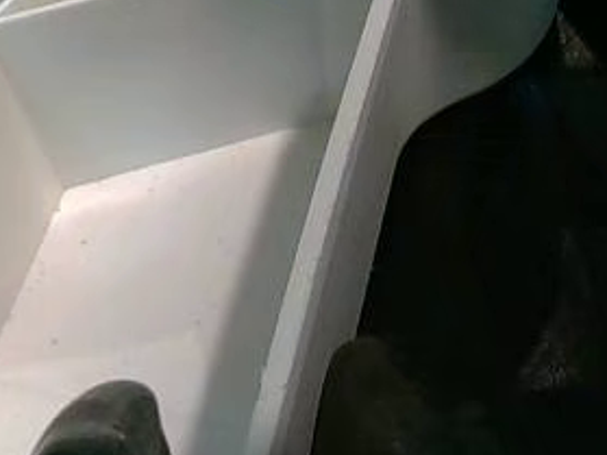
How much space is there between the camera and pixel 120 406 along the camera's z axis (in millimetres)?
78

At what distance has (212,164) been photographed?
5.98 inches

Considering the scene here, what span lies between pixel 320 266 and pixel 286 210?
60 mm

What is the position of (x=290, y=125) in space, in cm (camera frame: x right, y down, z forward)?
(-0.3, -1.7, 15.3)

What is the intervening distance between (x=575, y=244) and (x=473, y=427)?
5.3 cm

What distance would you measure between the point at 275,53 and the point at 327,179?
0.062 m

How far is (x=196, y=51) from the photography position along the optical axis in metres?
0.141

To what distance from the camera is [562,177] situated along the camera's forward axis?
0.134m

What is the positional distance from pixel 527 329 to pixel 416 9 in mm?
45

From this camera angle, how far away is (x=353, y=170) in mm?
87

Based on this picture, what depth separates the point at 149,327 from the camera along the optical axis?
0.444ft

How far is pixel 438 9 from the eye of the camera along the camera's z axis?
134 millimetres

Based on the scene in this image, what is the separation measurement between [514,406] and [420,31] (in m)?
0.054

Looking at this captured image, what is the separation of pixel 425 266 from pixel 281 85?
0.040 metres

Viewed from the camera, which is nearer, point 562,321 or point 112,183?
point 562,321

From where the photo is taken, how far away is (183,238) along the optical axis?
14.4cm

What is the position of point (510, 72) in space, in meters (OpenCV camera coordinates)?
(0.032, -0.024, 0.151)

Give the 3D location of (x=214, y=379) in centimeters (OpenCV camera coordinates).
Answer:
(-1.3, 2.2, 12.7)

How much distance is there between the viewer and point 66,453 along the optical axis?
7.1 centimetres
